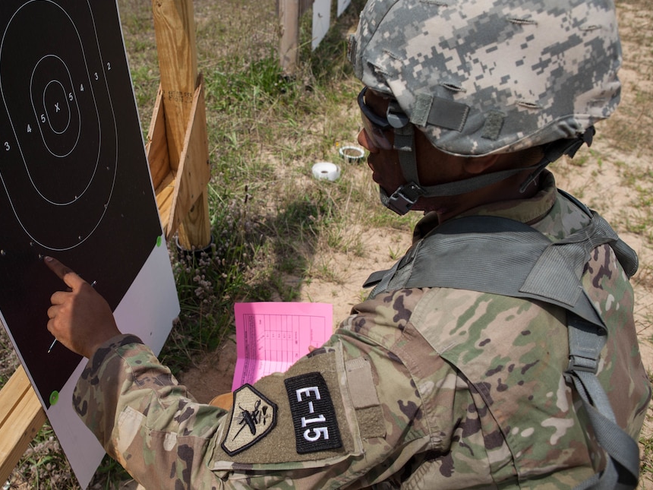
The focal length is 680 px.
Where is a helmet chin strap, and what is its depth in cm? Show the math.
Pixel: (468, 184)
Edges: (380, 188), (591, 141)
Apparent size = √((591 - 380)² + (188 - 141)²) = 216 px
Real size ≈ 22.0 cm
Distance = focal length × real size / apparent size = 680 × 22.0 / 216 = 69.3 cm
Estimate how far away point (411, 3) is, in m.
0.653
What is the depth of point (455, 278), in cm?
63.6
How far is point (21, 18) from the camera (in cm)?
72.2
